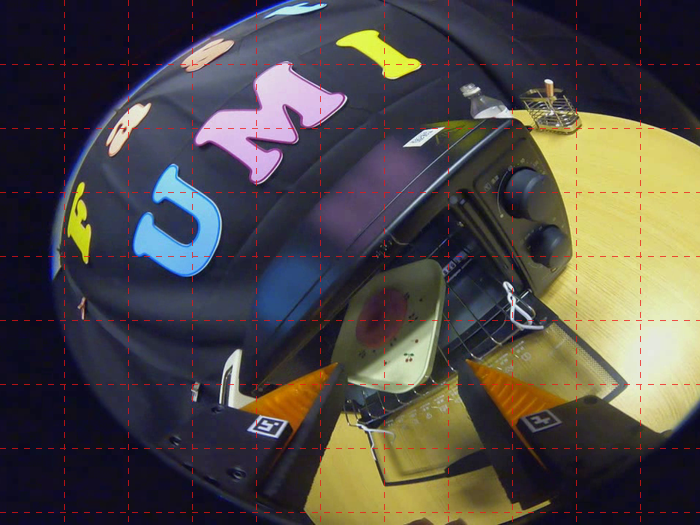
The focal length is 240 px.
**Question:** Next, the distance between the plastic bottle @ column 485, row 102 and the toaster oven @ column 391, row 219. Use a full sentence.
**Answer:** In the real scene, the plastic bottle @ column 485, row 102 and the toaster oven @ column 391, row 219 are separated by 32.2 cm, point to point.

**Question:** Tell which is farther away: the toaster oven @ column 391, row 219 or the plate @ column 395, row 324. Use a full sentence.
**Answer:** Given the toaster oven @ column 391, row 219 and the plate @ column 395, row 324, the farther one from the lens is the plate.

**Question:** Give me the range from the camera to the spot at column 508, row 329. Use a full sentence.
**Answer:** Looking through the camera, the spot at column 508, row 329 is about 15.1 cm away.

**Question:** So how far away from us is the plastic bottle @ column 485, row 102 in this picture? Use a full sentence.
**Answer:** The plastic bottle @ column 485, row 102 is at a depth of 23.3 cm.

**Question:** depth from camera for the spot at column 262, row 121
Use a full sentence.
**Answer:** In camera coordinates, the spot at column 262, row 121 has a depth of 51.4 cm.

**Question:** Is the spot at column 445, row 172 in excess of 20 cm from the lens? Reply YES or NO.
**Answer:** NO.

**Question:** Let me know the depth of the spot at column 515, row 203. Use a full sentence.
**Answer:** Looking through the camera, the spot at column 515, row 203 is about 11.0 cm away.

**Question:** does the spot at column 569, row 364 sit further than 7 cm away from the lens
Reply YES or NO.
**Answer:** YES.

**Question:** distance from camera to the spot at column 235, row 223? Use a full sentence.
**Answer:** The spot at column 235, row 223 sits 61.5 cm from the camera.

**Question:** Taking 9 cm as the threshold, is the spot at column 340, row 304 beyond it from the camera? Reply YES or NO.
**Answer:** YES.

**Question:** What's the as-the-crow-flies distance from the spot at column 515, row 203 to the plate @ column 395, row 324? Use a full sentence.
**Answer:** The straight-line distance between the spot at column 515, row 203 and the plate @ column 395, row 324 is 16.6 cm.

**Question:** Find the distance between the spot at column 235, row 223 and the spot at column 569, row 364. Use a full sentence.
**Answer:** The segment joining the spot at column 235, row 223 and the spot at column 569, row 364 has a length of 75.2 cm.

